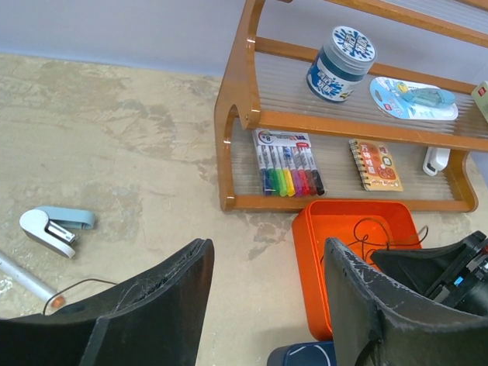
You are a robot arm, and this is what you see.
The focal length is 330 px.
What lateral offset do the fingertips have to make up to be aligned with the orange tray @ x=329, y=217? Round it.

8 cm to the right

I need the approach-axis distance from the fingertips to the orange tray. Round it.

Approximately 25 cm

